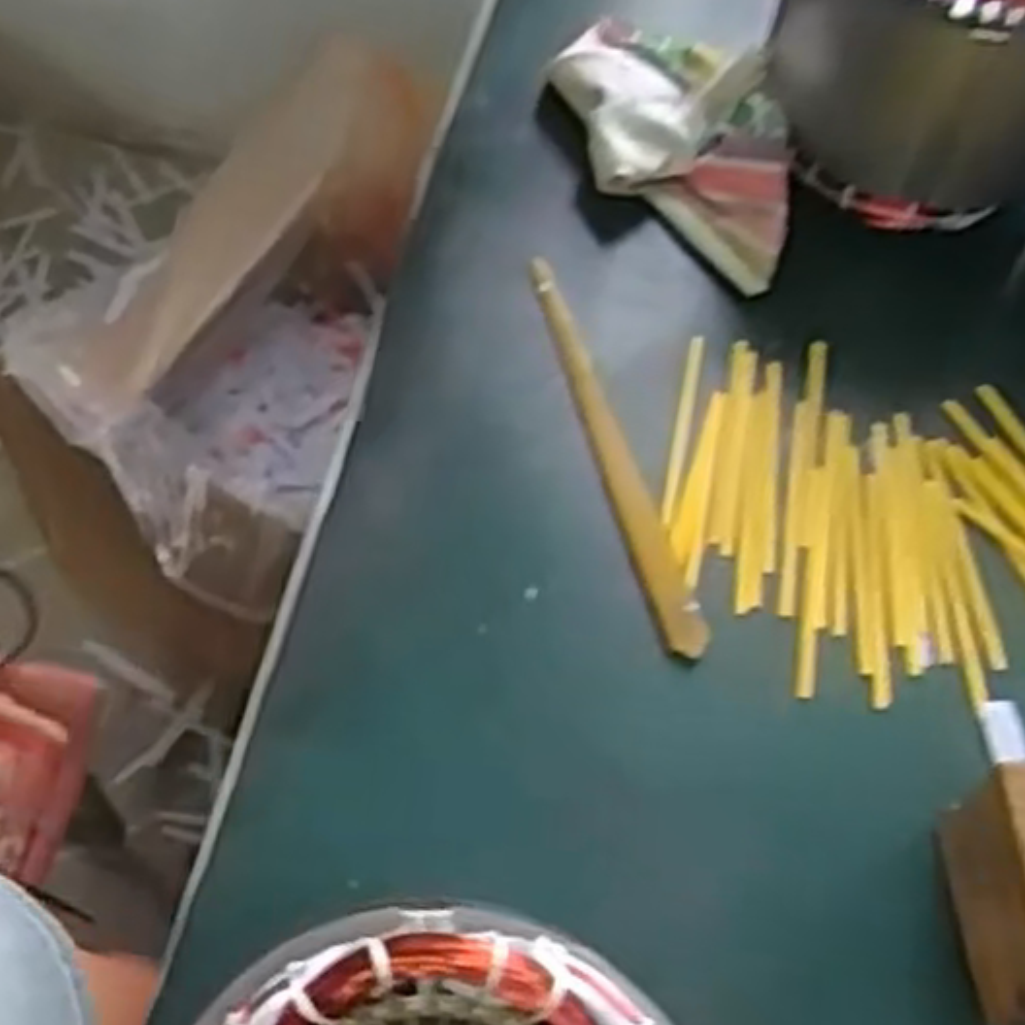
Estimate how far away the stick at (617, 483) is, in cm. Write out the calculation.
Endpoints: (530, 262), (696, 663)
True size: about 19.4 cm
Size in pixels = sqrt((696 - 530)^2 + (663 - 262)^2) = 434 px
Focal length: about 1390 px
Depth = focal length * true size / size in pixels = 1390 * 19.4 / 434 = 62.1 cm
